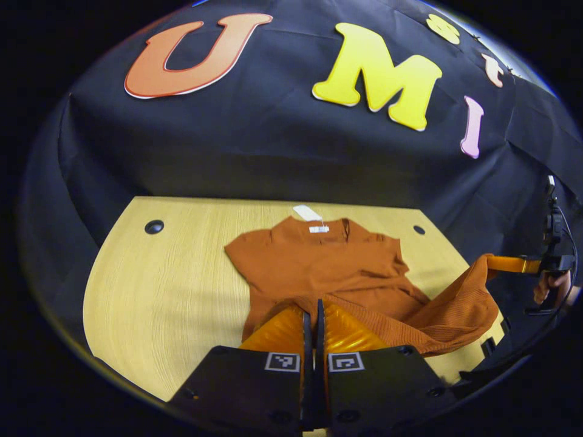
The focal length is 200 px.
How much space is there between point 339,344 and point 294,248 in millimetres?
362

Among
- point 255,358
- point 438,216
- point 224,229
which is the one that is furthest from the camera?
point 438,216

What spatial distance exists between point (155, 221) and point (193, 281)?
250 mm

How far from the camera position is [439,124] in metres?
0.39

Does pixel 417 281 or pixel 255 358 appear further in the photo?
pixel 417 281

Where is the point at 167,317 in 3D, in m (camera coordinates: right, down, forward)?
(-0.234, 0.197, 0.257)

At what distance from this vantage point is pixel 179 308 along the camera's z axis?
10.98 inches

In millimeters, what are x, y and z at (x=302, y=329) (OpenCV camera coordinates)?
(4, 72, 95)

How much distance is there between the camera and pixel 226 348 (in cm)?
6.7

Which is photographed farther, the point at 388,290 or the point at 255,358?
the point at 388,290

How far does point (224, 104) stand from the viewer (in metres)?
0.35

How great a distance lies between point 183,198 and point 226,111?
32.7 cm

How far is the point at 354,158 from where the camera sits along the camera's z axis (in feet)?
1.63

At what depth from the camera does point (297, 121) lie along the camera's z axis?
403mm

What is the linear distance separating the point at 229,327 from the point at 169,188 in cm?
43.7

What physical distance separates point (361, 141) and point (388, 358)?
1.713ft

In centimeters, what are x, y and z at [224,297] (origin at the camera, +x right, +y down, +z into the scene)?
(-13.0, 16.4, 32.2)

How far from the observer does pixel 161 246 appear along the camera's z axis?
390 millimetres

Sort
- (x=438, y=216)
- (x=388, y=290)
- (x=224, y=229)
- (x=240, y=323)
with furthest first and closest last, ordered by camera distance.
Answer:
(x=438, y=216), (x=224, y=229), (x=388, y=290), (x=240, y=323)

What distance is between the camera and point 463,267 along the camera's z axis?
18.50 inches

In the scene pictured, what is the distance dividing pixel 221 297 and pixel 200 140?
1.283ft

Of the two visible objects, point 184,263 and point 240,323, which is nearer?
point 240,323

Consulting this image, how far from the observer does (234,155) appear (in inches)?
17.43
